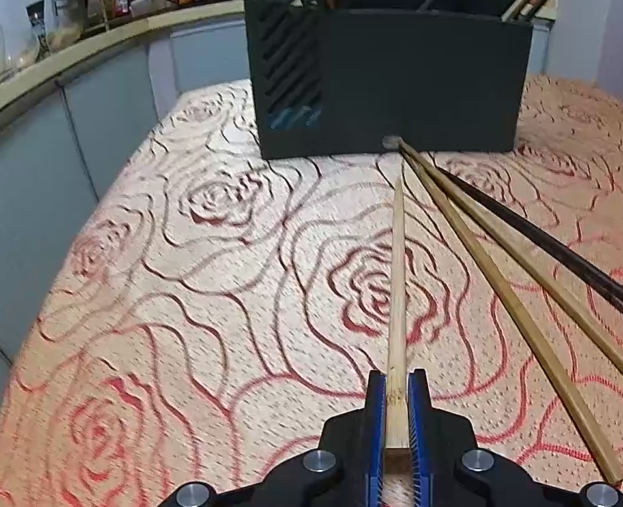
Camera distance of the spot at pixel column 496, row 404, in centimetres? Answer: 13.3 centimetres.
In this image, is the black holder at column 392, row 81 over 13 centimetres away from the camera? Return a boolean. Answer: True
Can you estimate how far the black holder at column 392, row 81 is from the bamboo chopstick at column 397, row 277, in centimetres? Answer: 15.7 centimetres.
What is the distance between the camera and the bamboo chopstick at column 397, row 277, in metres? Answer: 0.193 metres.
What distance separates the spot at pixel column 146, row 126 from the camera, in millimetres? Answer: 1077 millimetres.
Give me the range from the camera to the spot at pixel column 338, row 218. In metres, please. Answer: 0.239 metres.
